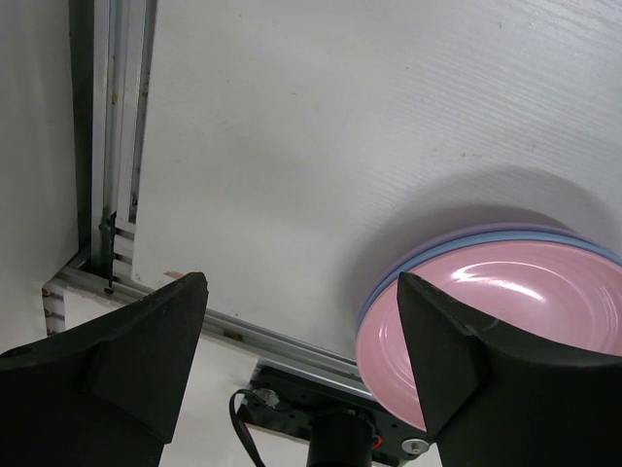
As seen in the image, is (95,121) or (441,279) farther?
(95,121)

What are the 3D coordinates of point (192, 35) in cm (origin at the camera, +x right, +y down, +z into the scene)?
(-6.9, -11.7, 21.6)

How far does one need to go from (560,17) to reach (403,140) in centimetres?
9.5

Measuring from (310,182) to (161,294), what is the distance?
0.157 meters

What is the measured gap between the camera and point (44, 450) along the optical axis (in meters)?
0.065

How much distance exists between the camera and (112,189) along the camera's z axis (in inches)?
12.90

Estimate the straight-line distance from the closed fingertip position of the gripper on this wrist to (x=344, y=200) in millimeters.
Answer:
122

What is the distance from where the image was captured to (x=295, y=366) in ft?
1.209

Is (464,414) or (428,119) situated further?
(428,119)

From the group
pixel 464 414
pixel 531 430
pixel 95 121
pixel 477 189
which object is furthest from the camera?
pixel 95 121

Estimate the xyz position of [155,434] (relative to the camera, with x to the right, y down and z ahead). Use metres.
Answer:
(-0.043, 0.053, 0.102)

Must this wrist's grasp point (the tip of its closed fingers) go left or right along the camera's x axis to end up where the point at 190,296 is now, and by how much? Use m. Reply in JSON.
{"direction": "left", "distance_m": 0.037}

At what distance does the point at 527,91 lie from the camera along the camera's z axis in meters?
0.208

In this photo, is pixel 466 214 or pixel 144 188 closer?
pixel 466 214

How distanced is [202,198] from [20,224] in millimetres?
152

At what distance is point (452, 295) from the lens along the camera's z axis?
272 millimetres

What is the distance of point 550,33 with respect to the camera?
0.192m

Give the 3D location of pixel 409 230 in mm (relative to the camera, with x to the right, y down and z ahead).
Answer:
(67, -6, 267)

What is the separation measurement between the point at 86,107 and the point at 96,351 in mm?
289

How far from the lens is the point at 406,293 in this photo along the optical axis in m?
0.133

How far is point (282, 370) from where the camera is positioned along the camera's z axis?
37.2 centimetres

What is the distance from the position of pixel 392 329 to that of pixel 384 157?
0.425ft

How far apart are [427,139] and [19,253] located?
32.6 centimetres

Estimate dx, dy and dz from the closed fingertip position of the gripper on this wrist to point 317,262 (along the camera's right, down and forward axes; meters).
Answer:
(0.009, 0.002, 0.144)

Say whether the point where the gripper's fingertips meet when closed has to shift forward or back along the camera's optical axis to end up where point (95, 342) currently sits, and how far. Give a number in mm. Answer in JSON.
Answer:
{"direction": "back", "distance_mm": 69}

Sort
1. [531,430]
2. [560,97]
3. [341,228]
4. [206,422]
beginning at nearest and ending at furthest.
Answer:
[531,430] < [560,97] < [341,228] < [206,422]

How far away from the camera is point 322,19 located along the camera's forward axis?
8.00 inches
